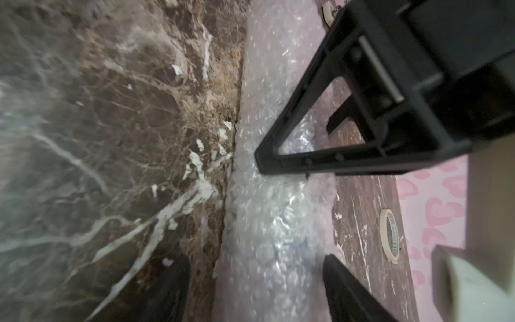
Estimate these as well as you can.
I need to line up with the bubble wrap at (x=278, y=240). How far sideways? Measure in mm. Right 11 mm.
